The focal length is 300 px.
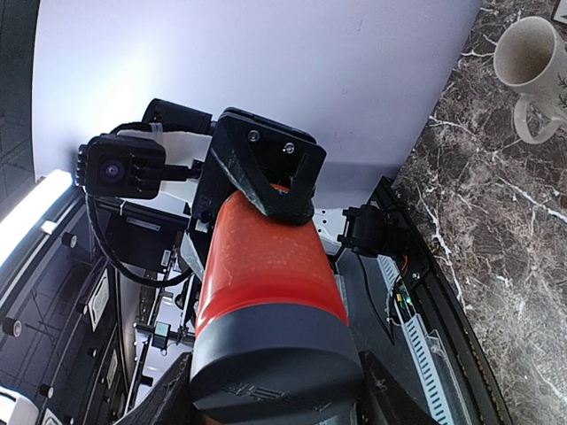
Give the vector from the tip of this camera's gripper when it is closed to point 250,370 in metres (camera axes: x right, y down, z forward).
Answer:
(-0.007, -0.013, -0.025)

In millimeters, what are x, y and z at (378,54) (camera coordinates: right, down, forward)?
(218, -335, 555)

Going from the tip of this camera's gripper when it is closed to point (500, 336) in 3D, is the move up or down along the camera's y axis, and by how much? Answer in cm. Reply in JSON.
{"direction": "down", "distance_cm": 11.0}

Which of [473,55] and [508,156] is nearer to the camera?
[508,156]

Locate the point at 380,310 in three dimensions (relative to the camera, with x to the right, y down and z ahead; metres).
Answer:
(0.219, 0.202, 0.585)

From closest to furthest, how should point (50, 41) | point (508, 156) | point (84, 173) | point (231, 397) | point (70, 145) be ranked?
point (231, 397) < point (84, 173) < point (508, 156) < point (50, 41) < point (70, 145)

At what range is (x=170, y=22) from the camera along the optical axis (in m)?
0.508

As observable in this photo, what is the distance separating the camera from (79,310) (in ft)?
13.128

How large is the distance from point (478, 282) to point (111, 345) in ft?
19.985

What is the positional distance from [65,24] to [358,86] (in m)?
0.676

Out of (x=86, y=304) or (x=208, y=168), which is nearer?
(x=208, y=168)

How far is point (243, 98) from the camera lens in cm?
61.2

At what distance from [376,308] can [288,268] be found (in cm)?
57.9

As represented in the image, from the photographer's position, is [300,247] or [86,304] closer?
[300,247]

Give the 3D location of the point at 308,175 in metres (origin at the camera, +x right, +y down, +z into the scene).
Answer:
(0.017, -0.019, 0.155)

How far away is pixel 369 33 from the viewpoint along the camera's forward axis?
53.0 centimetres

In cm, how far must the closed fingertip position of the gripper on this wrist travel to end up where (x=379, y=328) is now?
54.9

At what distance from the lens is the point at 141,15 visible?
1.614 ft

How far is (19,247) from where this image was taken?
44.5 centimetres

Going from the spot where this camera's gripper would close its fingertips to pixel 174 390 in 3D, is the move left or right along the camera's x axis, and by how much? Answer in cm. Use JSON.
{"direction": "left", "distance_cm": 2.7}

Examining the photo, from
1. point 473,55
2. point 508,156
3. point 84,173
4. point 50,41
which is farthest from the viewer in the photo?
point 50,41

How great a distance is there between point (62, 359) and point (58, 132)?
4.723m

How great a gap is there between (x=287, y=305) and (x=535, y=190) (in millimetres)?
416

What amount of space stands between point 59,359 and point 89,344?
933 mm

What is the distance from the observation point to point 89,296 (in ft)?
13.808

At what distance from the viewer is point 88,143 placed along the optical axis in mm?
147

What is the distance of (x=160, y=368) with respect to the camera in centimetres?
318.8
